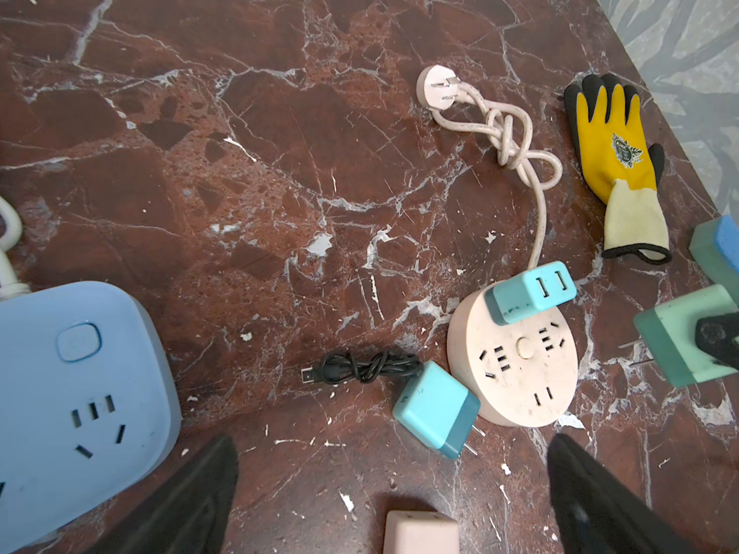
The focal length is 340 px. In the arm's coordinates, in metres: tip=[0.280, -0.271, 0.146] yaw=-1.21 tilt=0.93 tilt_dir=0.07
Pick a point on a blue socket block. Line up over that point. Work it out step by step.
Blue socket block: at (435, 408)
Going straight down, the gripper lands at: (311, 434)
Gap right in the image ≈ 0.073 m
Gap up in the image ≈ 0.014 m
Image right, in the arm's axes = (cos(yaw), sin(yaw)) = (cos(-1.21), sin(-1.21)) = (0.353, -0.936)
Image up, in the arm's axes = (-sin(yaw), cos(yaw)) = (0.936, 0.353)
Move = gap right × image right + gap up × image up = 0.073 × (0.353, -0.936) + 0.014 × (0.936, 0.353) = (0.039, -0.063) m
Goal = tip + move = (0.280, -0.271) + (0.039, -0.063) = (0.319, -0.334) m
Length of the move = √(0.039² + (-0.063)²) = 0.074 m
Lined up before moving (within 0.02 m)? 0.074 ≥ 0.02, so no
